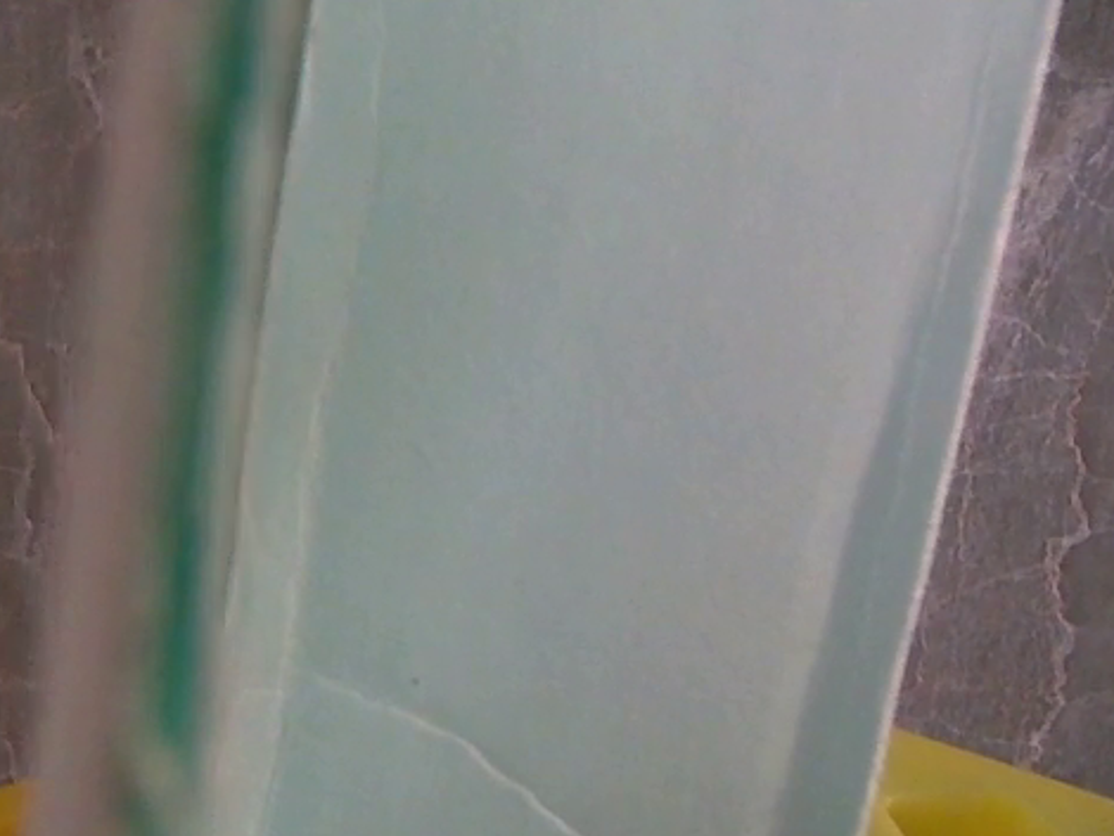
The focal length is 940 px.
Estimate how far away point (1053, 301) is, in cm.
15.0
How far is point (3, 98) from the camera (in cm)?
15.1
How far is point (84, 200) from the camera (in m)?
0.153
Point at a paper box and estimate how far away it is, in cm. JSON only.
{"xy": [681, 306], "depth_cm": 5.7}
